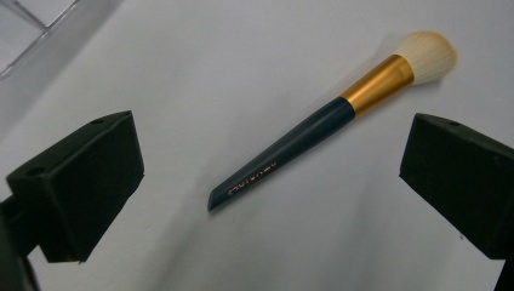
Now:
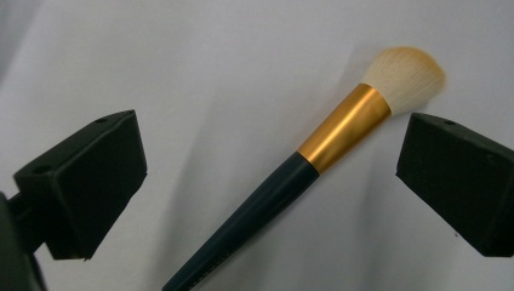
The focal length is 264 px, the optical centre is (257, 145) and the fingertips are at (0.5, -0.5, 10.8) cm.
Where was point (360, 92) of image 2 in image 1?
[390, 60]
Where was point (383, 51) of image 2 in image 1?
[410, 33]
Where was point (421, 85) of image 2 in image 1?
[438, 58]
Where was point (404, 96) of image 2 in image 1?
[425, 65]
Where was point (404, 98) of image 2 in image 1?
[425, 67]
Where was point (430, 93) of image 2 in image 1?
[446, 67]
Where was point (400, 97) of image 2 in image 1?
[422, 66]
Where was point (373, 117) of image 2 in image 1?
[400, 78]
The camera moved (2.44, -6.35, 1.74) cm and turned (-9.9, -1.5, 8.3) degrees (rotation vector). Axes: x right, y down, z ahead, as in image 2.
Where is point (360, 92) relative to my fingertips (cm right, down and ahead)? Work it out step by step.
Same point in image 1: (390, 60)
Lens distortion: small
Without the rotation = (390, 60) rotated by (9.9, 1.5, -8.3) degrees = (392, -17)
Disparity in y = -17 - 92 = -109 px
Pixels from centre = -17 - 145 = -162 px
Depth = (focal length × move down - pixels from centre × move ahead) / disparity = (264 × (-6.35) - (-162) × 1.74) / (-109) = (-1676.4 - (-281.88)) / (-109) = -1394.52 / (-109) = 12.8 cm
Right of the camera = (x - centre x) × depth / focal length = (360 - 257) × 12.8 / 264 = 5.0 cm
Down from the camera = (y - centre y) × depth / focal length = (92 - 145) × 12.8 / 264 = -2.6 cm
Offset = (right, down, depth) - fingertips = (5.0, -2.6, 12.8) - (0.5, -0.5, 10.8) = (4.5, -2.1, 2.0) cm
Would the fingertips close on that exact spot? no
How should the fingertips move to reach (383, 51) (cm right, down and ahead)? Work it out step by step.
Same point in image 1: (410, 33)
Lens distortion: small
Without the rotation = (410, 33) rotated by (9.9, 1.5, -8.3) degrees = (413, -53)
Disparity in y = -53 - 51 = -104 px
Pixels from centre = -53 - 145 = -198 px
Depth = (focal length × move down - pixels from centre × move ahead) / disparity = (264 × (-6.35) - (-198) × 1.74) / (-104) = (-1676.4 - (-344.52)) / (-104) = -1331.88 / (-104) = 12.8 cm
Right of the camera = (x - centre x) × depth / focal length = (383 - 257) × 12.8 / 264 = 6.1 cm
Down from the camera = (y - centre y) × depth / focal length = (51 - 145) × 12.8 / 264 = -4.6 cm
Offset = (right, down, depth) - fingertips = (6.1, -4.6, 12.8) - (0.5, -0.5, 10.8) = (5.6, -4.1, 2.0) cm
Would the fingertips close on that exact spot? no
